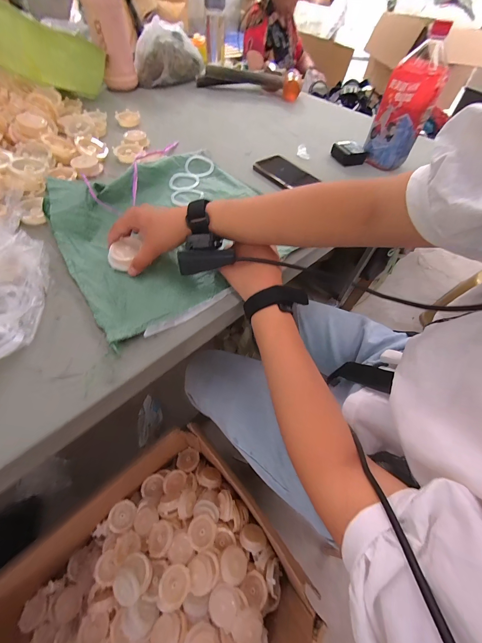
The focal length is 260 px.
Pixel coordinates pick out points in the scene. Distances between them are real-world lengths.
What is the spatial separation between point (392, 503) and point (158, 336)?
0.270m

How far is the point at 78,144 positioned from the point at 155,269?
1.187 ft

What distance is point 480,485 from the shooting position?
0.154m

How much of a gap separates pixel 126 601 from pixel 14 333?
0.545 metres

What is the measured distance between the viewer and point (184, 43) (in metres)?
0.758

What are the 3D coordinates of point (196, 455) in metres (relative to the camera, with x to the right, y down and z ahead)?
(-0.120, 0.358, 0.694)

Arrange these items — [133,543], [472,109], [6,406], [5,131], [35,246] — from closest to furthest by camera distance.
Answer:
[472,109], [6,406], [35,246], [5,131], [133,543]

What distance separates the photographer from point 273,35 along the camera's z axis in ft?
4.184

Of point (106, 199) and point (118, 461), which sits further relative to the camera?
point (118, 461)

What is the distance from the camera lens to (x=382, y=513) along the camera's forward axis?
0.182m

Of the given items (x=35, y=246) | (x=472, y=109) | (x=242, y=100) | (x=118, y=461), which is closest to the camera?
(x=472, y=109)

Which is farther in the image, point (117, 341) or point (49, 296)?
point (49, 296)

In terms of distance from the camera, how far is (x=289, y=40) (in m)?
1.334

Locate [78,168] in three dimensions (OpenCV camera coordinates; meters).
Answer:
(-0.300, -0.283, 0.480)

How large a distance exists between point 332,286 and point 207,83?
80.1 centimetres

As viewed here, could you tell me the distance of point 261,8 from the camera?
1171mm

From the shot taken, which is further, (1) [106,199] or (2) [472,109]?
(1) [106,199]

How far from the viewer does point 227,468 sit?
1.682 feet

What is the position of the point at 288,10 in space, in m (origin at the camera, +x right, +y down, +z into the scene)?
(0.218, -1.425, 1.187)

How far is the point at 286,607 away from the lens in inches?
20.19

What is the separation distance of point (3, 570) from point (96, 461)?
0.321m

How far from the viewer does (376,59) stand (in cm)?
175.3

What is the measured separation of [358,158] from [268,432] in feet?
1.977
